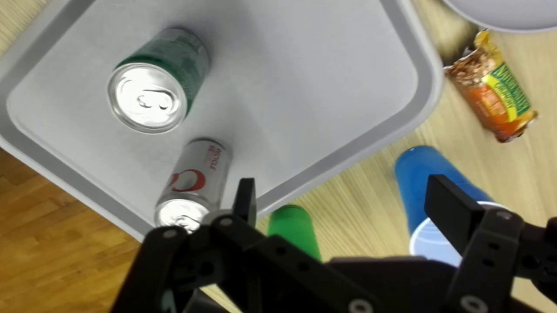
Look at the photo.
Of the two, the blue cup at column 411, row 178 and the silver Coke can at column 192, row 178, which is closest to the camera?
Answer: silver Coke can
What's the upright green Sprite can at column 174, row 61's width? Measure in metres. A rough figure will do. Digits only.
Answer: 0.05
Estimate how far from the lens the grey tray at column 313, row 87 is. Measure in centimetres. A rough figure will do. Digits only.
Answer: 33
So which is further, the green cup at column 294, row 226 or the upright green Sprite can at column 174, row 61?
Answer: green cup
